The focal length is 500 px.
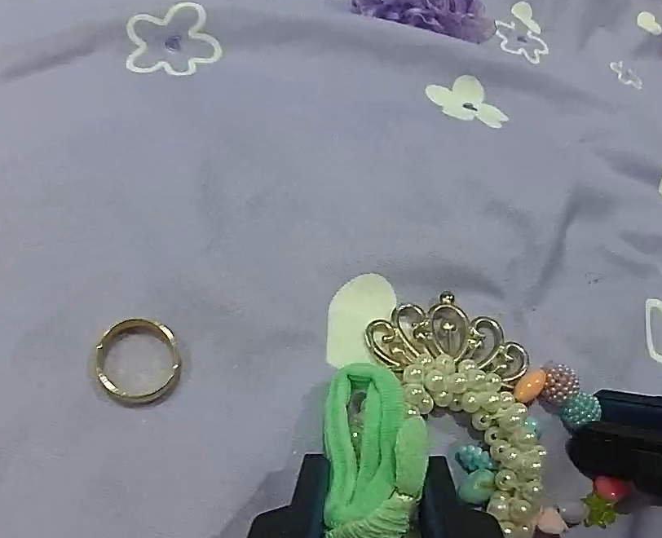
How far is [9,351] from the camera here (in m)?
0.118

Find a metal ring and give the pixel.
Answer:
[138,360]

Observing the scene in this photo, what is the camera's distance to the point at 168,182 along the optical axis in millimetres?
162

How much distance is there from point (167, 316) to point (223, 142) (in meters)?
0.073

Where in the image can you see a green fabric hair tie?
[372, 460]

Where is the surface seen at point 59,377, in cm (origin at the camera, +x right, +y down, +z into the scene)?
(-7.4, 2.6, 11.9)

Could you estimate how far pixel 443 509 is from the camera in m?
0.092

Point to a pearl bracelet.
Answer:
(478, 412)

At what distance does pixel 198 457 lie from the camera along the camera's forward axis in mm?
117

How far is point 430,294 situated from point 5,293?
135 mm

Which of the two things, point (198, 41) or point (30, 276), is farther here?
point (198, 41)

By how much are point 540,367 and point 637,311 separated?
0.072 meters

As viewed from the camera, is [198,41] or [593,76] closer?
[198,41]

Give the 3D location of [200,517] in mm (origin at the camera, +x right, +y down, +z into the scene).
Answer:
(-33, 59, 109)

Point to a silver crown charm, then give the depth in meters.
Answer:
(446, 334), 0.152 meters

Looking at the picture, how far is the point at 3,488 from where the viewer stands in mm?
98

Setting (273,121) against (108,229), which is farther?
(273,121)

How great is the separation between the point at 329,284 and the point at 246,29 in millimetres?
137

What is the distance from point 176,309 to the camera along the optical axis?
0.139 metres

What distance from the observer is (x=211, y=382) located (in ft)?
0.426

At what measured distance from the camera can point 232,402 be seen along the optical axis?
0.128 m
